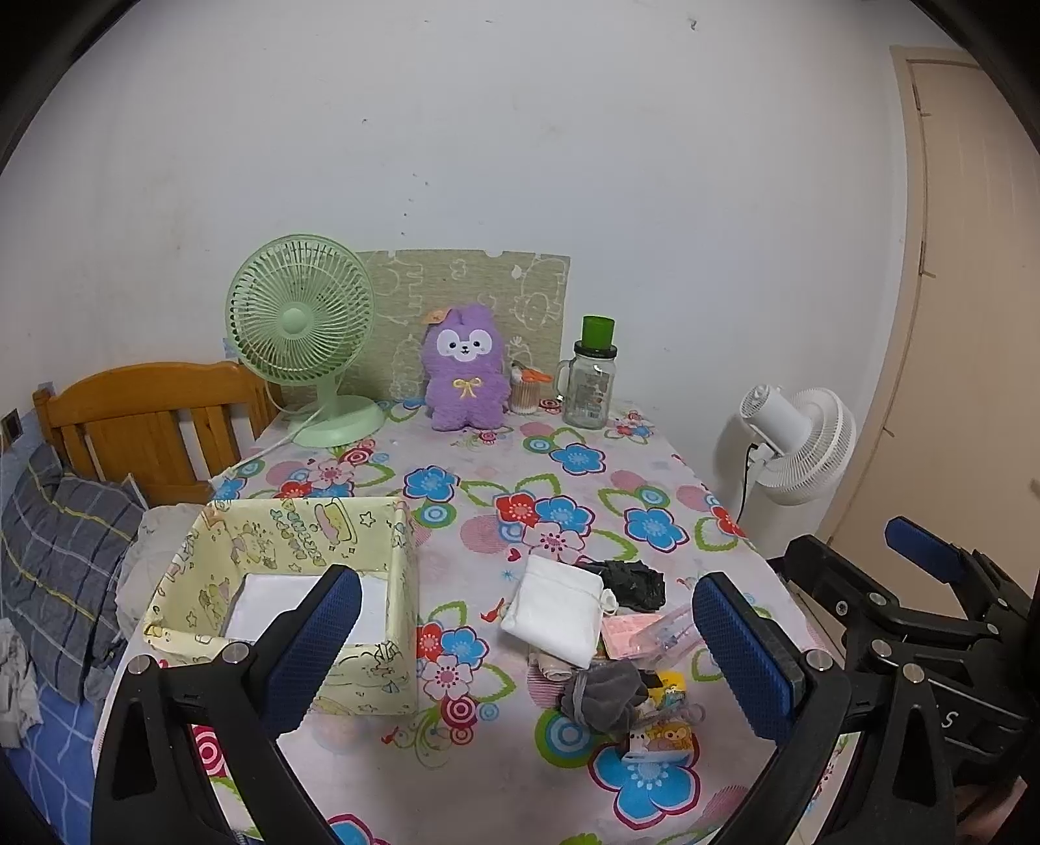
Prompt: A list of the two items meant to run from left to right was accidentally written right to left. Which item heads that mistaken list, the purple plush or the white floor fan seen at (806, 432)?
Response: the white floor fan

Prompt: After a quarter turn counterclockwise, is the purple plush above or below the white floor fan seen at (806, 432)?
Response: below

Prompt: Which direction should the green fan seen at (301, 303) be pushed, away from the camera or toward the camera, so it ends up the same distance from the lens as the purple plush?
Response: away from the camera

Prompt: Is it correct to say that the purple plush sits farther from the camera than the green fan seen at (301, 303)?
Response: yes

